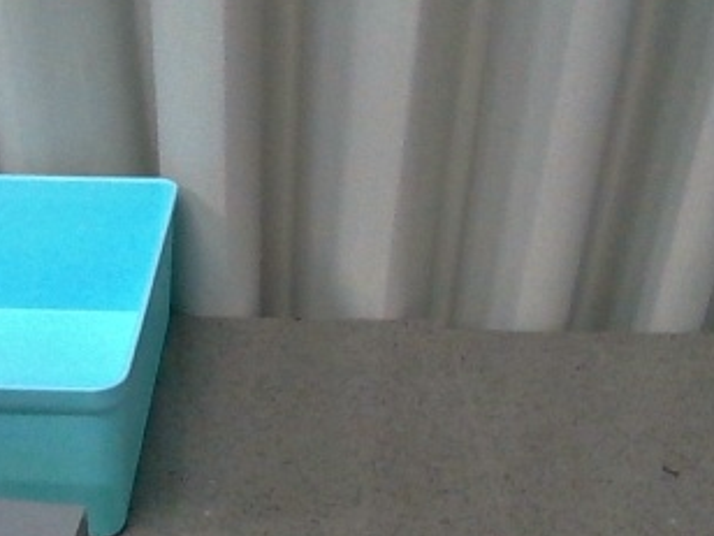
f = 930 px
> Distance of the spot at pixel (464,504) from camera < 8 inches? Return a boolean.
False
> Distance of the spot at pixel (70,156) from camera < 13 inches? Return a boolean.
False
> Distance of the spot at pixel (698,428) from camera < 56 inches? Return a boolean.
True
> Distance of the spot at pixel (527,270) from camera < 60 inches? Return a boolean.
True
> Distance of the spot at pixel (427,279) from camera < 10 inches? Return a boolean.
False
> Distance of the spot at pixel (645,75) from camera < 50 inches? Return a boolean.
True
